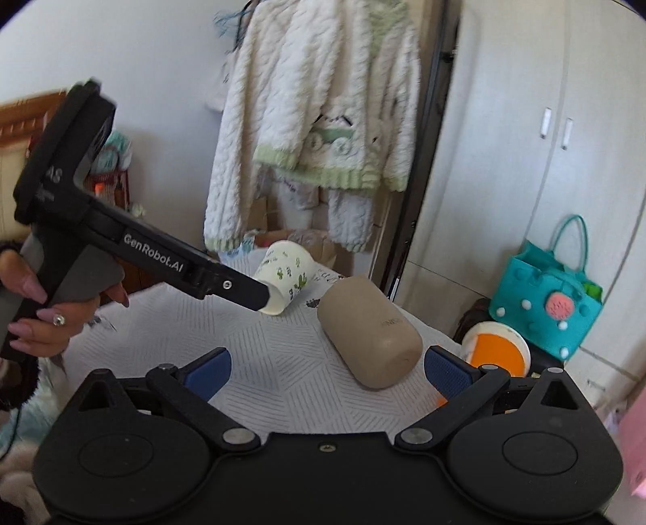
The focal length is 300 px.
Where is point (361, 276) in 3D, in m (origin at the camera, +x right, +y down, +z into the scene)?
(0.038, -0.005, 0.320)

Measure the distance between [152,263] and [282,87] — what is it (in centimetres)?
62.2

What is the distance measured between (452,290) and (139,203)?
130.8 centimetres

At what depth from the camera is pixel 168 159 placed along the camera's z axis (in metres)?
1.136

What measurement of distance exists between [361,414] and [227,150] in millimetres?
819

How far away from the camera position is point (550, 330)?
1.971 feet

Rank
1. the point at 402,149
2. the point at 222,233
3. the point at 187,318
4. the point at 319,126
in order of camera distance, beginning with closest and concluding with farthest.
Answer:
the point at 187,318 < the point at 319,126 < the point at 402,149 < the point at 222,233

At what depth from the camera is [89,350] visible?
238mm

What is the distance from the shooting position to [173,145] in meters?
1.115

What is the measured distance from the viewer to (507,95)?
2.033 ft

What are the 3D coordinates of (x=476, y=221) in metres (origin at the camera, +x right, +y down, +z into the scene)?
(0.458, -0.183, 0.819)

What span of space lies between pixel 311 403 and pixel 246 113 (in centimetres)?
84.8

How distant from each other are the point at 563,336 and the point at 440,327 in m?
0.468

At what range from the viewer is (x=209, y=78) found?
1.051 m

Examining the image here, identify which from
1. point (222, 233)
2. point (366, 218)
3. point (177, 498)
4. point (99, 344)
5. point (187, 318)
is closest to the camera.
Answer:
point (177, 498)

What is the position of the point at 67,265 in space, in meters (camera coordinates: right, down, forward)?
(-0.136, -0.009, 0.114)

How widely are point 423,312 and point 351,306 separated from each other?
2.652ft

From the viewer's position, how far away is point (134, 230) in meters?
0.117

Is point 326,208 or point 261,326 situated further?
point 326,208

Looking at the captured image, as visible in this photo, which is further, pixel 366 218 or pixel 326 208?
pixel 326 208

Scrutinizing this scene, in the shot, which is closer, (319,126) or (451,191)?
(319,126)

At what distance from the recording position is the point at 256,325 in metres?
0.337

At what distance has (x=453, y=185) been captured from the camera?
82.7 cm
